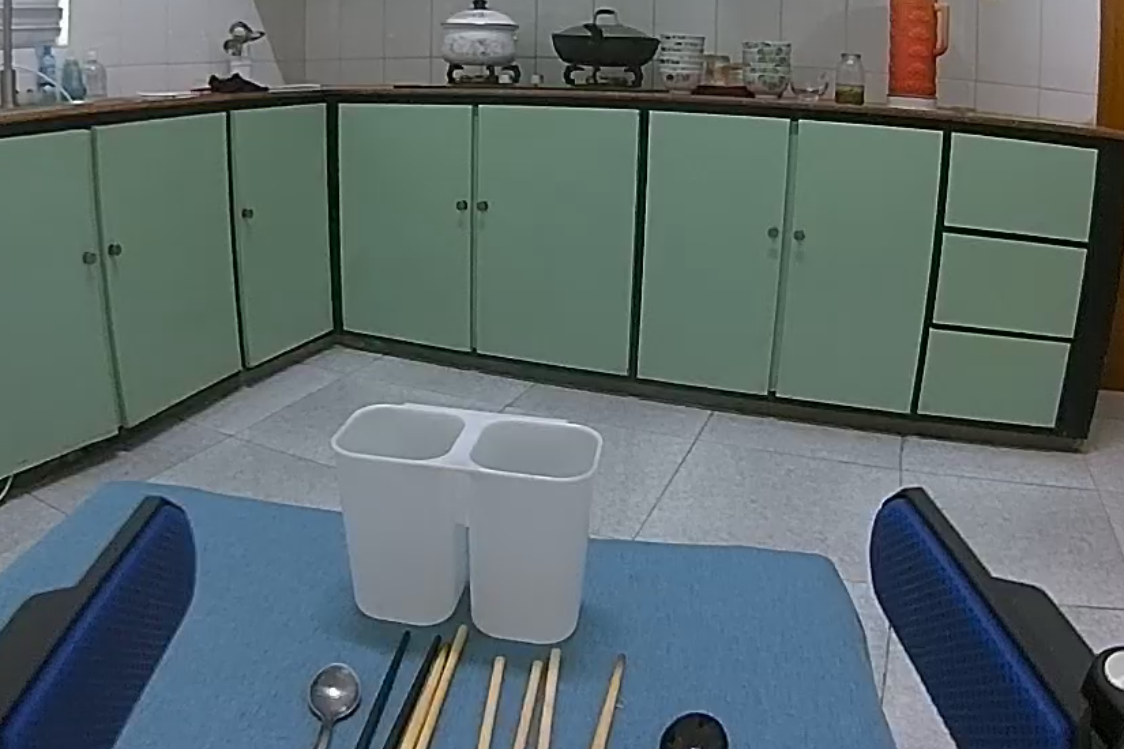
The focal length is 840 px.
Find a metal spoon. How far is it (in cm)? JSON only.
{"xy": [331, 692], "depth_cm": 40.7}
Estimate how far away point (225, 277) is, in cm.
203.3
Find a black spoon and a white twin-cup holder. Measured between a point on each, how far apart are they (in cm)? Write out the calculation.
Black spoon: at (695, 748), depth ≈ 36.3 cm
White twin-cup holder: at (453, 496), depth ≈ 44.9 cm
Offset across the image ≈ 17.0 cm
Depth offset = 44.9 - 36.3 = 8.6 cm
Straight-line distance = sqrt(offset across the image^2 + depth offset^2) = sqrt(17.0^2 + 8.6^2) = 19.1 cm
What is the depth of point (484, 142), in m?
2.204
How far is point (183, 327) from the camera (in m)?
1.900
